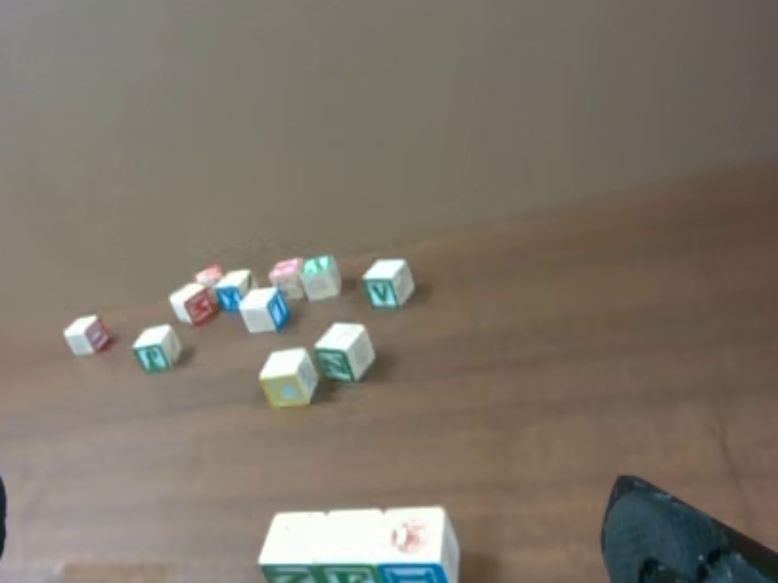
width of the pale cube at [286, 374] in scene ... 40 millimeters.
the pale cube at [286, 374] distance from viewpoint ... 441 millimeters.
